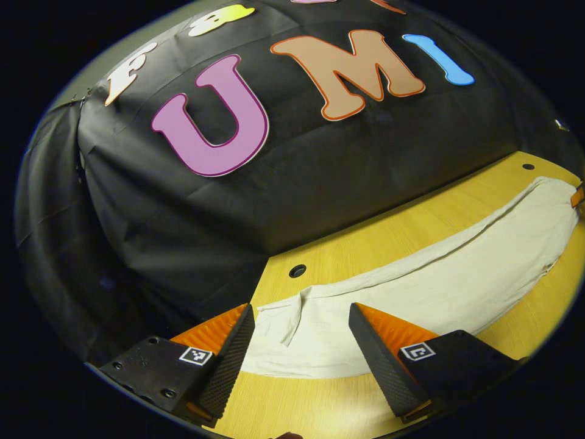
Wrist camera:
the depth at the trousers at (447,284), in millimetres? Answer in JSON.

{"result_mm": 215}

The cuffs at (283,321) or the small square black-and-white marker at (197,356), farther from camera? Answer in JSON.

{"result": "cuffs"}

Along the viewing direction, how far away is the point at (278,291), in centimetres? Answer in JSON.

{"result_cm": 47.1}

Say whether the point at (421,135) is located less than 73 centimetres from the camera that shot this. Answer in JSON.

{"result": true}

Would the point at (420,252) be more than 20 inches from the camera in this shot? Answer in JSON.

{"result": false}

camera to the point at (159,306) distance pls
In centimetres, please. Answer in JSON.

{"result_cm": 52.6}

